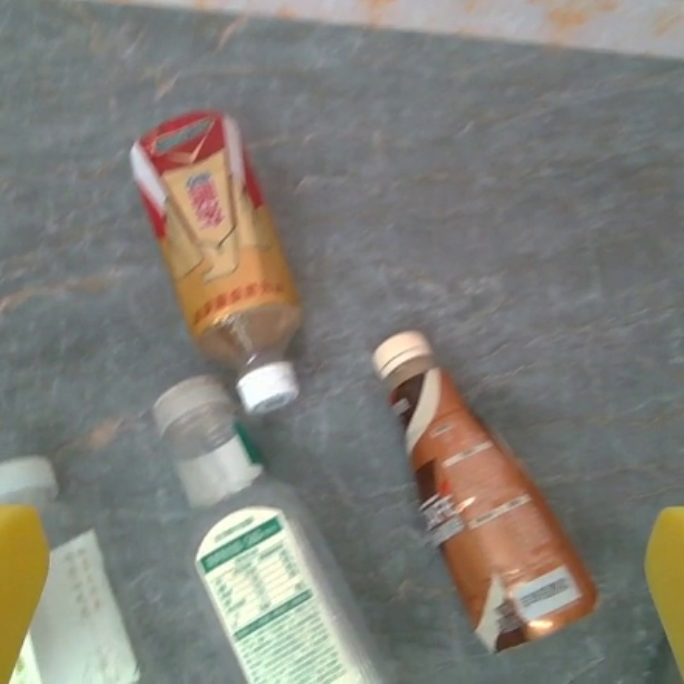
(1) Is a rightward sweep from the image centre the one that risks meeting the brown-labelled bottle at 199,186?
[a] yes [b] no
Solution: b
(2) After mirroring the image left-to-right, on which side of the gripper, right or left, would the brown-labelled bottle at 199,186 sit?
[a] right [b] left
Solution: a
(3) Looking from the camera, where would a wedge on the brown bottle at 518,574 stop it from drifting sideways into the white cap at 267,388, right or left?
[a] right [b] left
Solution: b
(4) If x-coordinates increased from the right edge toward the left edge, would the white cap at 267,388 have a higher x-coordinate than the brown bottle at 518,574?
[a] no [b] yes
Solution: b
